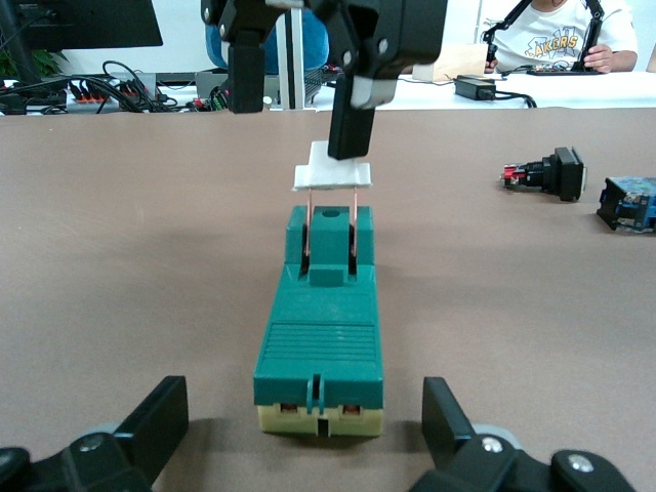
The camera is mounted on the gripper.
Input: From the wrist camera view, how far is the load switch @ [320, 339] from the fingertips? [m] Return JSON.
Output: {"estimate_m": 0.038}
